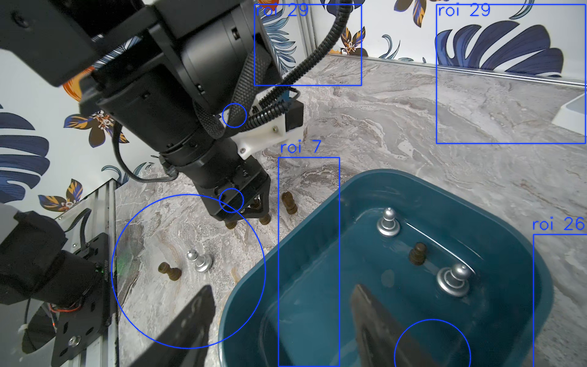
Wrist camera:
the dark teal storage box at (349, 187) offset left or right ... 0.08 m right
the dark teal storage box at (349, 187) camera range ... 0.24 m
